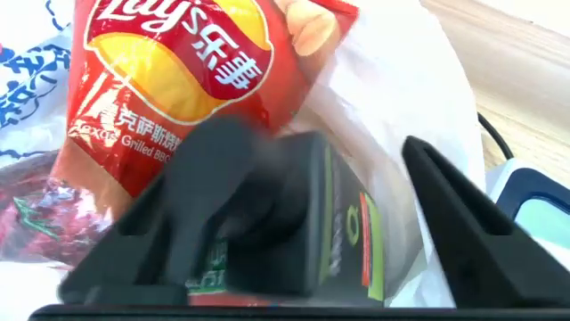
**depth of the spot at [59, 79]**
0.192 m

